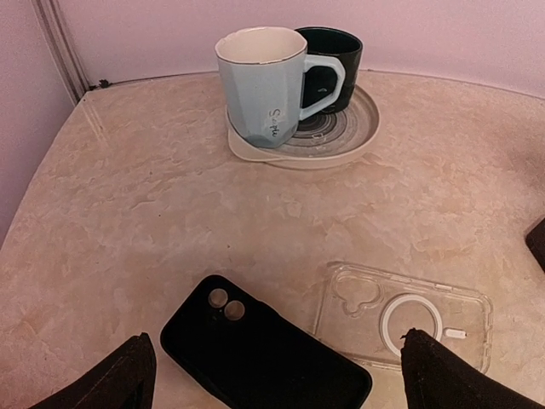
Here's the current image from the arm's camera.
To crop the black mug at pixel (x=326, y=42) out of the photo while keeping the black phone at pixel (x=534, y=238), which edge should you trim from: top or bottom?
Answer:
top
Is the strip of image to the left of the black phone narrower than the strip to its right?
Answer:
no
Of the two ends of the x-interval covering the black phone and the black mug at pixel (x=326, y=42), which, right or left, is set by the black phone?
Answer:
right
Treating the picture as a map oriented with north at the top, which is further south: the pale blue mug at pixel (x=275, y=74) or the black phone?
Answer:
the black phone
